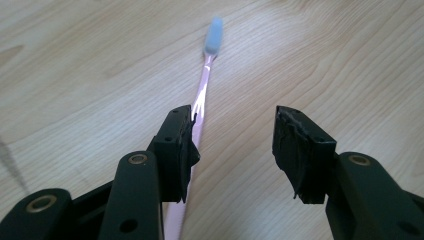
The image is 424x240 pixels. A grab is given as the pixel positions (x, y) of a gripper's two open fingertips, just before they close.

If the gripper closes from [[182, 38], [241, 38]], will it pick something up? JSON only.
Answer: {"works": true}

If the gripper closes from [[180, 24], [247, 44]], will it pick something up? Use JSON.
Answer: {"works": true}

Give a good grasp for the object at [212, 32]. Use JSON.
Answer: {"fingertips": [[192, 35], [233, 43]]}

